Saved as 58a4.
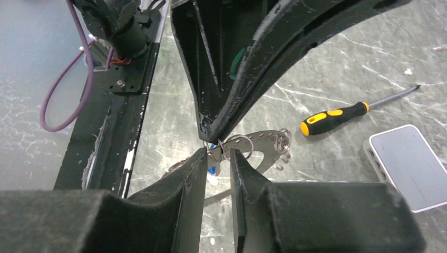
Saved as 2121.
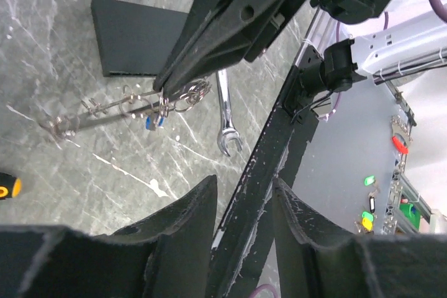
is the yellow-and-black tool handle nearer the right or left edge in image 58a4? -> Right
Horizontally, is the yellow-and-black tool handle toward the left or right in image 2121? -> Left
